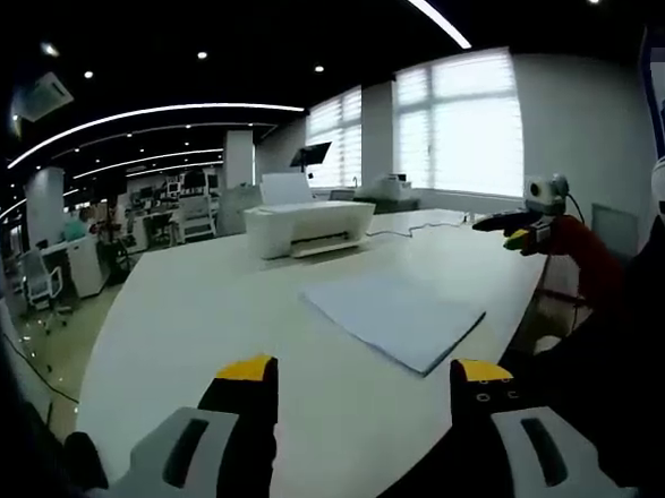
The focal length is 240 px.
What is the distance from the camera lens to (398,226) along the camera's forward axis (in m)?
1.204

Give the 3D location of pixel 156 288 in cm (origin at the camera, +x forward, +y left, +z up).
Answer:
(51.0, 48.1, -10.2)

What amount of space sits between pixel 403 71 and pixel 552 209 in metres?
3.404

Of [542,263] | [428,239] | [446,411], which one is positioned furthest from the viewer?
[428,239]

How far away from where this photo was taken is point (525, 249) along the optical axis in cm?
30.1

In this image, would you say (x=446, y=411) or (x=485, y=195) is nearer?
(x=446, y=411)

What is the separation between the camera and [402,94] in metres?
2.693

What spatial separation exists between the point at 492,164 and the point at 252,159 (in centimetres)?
526.7

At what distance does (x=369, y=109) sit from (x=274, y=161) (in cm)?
351.8

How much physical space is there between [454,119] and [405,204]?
123.0 centimetres

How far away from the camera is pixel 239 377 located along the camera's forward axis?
0.280 feet

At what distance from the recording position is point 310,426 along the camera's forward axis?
184 millimetres

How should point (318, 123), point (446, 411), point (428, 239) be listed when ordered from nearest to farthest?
point (446, 411), point (428, 239), point (318, 123)

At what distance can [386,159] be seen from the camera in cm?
309.4

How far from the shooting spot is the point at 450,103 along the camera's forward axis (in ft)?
7.212

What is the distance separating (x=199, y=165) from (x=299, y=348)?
739.4 cm

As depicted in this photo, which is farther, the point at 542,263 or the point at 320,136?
the point at 320,136

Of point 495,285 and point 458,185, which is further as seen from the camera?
point 458,185

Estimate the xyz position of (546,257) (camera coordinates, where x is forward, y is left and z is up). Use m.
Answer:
(0.597, -0.760, -0.029)

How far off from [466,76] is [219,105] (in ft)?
12.429

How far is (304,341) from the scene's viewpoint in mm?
327

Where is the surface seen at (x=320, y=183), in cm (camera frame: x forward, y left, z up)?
(452.8, 25.7, 126.3)

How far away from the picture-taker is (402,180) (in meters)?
2.687
